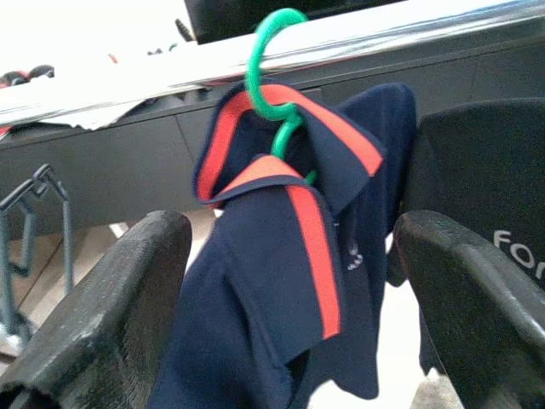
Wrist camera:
Depth estimate for the spot at pixel 171,32, please. Answer in millimetres. Answer in a sentence.
It's 1022 millimeters away.
Which is the more distant of the spot at pixel 453,331 and the spot at pixel 110,47? Answer in a sentence.
It's the spot at pixel 110,47.
If you stretched a string from the spot at pixel 224,158 straight to the spot at pixel 453,331, how long would it be in millimetres? Tell me briefly.
Just about 141 millimeters.
Tell me if the spot at pixel 163,51 is farther away than the spot at pixel 224,158.
yes
Q: distance between the spot at pixel 295,102 and the spot at pixel 163,51 in millimetres? Tell me briefly.
Around 1027 millimeters.
